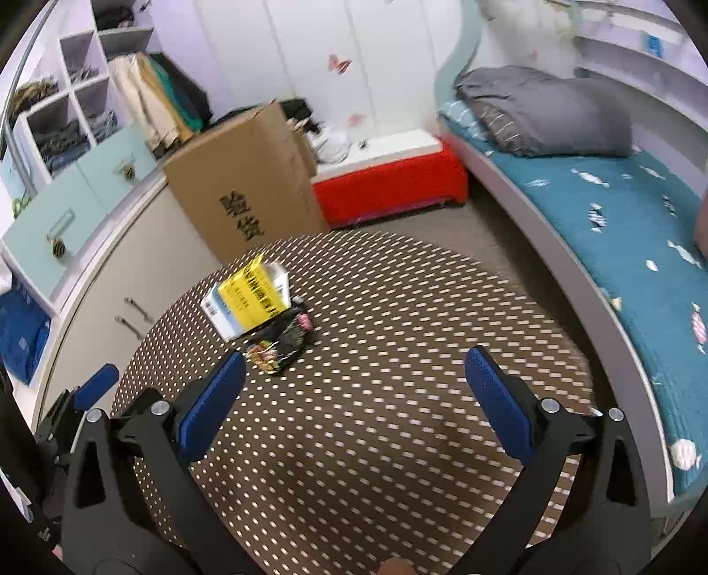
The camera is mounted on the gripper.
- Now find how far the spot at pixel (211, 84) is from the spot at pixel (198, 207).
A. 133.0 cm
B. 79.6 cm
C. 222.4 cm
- B
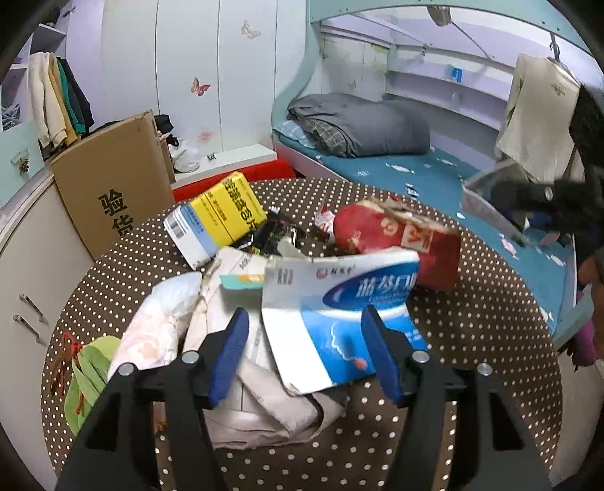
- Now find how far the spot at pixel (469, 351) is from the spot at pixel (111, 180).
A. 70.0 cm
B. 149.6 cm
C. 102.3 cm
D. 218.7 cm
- C
